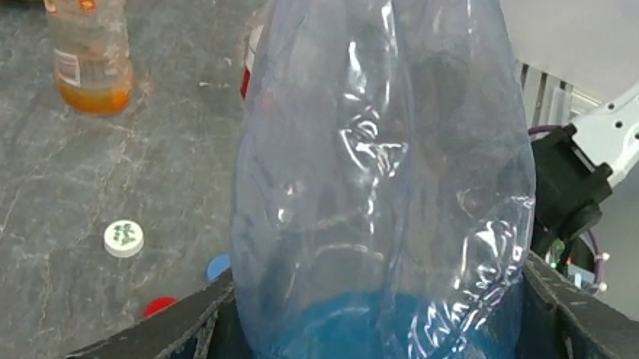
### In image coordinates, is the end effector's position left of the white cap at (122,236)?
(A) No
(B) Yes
A

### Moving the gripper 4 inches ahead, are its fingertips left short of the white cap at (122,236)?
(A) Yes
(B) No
A

